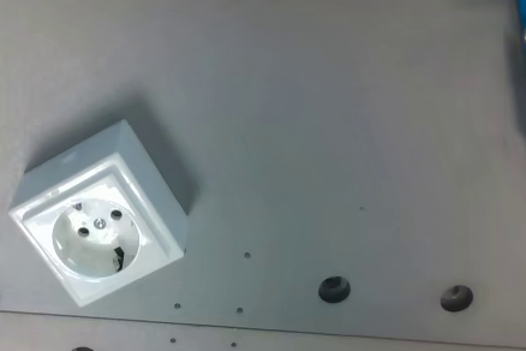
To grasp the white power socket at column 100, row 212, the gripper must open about 7 cm.
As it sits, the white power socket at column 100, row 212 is 5 cm tall.
